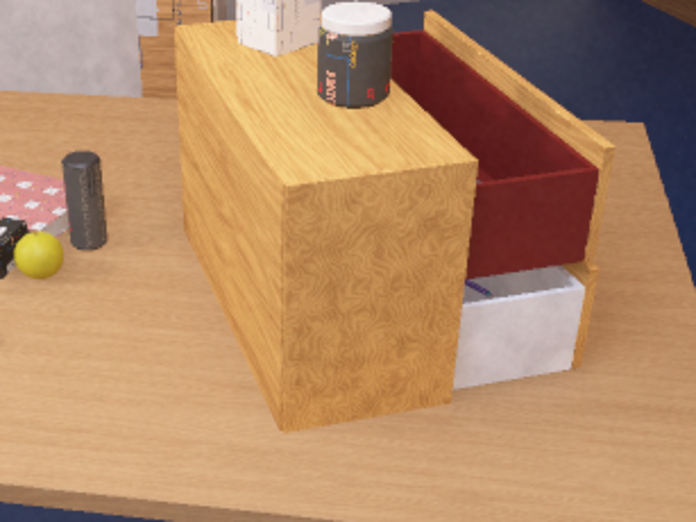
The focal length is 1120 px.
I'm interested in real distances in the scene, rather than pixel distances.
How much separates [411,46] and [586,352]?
499 millimetres

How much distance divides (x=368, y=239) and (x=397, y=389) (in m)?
0.201

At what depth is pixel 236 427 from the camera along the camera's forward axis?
1231mm

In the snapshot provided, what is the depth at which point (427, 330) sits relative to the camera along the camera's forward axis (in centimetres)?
122.3

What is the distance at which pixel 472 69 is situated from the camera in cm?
146.6

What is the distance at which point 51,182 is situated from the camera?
1.686 m

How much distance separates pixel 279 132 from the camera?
1189mm

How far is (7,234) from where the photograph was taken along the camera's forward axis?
149.6 cm

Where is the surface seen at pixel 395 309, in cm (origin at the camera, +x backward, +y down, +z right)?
(-119.5, 5.2, 5.0)

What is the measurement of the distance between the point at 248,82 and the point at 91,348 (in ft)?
1.226

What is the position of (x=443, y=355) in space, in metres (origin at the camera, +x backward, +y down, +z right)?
(-1.248, 0.104, 0.104)

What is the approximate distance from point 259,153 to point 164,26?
163.9 cm

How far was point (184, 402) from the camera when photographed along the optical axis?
126.6 centimetres

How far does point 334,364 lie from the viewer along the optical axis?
1.203 metres

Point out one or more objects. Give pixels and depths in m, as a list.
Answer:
- jar (354, 55): 1.214 m
